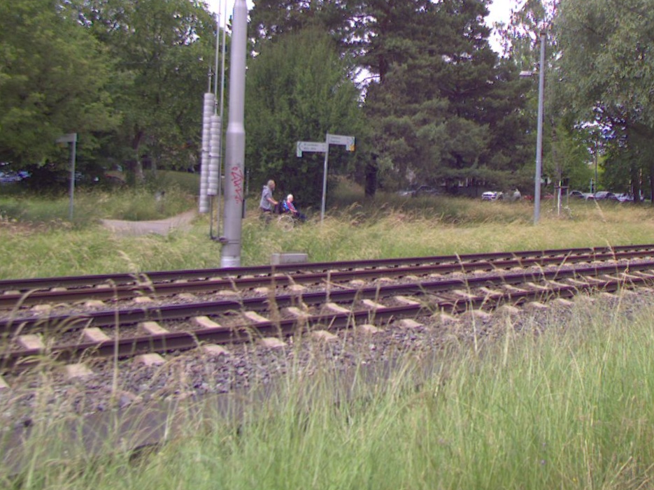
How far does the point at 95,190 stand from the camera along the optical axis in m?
34.1

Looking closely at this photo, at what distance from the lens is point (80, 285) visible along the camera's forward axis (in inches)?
437

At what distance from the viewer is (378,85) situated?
28.5 m

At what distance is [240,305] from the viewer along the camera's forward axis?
901 centimetres

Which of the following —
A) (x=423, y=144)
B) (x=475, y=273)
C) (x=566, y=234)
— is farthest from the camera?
(x=423, y=144)

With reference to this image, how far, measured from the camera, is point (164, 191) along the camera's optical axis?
3094 centimetres

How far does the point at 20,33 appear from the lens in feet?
62.3

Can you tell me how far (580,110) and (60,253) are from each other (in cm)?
3950

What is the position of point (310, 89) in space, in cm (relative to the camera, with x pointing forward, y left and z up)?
(2570, 61, 557)

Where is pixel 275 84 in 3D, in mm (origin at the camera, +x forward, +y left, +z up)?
(26557, 1969, 5951)

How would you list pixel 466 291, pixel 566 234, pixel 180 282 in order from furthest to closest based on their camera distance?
pixel 566 234, pixel 466 291, pixel 180 282

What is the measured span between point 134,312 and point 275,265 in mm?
5228

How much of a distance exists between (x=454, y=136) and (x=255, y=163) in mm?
9787

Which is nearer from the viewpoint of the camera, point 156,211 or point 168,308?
point 168,308

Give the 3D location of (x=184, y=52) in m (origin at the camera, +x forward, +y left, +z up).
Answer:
(36.54, 7.47, 9.76)

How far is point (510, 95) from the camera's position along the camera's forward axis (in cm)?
4122

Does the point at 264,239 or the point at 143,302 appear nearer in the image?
the point at 143,302

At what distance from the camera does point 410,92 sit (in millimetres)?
30435

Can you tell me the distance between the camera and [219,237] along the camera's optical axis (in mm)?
14746

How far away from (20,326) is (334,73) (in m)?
20.4

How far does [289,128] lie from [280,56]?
308 cm

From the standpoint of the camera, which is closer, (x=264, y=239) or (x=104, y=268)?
(x=104, y=268)

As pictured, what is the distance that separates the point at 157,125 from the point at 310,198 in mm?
12257
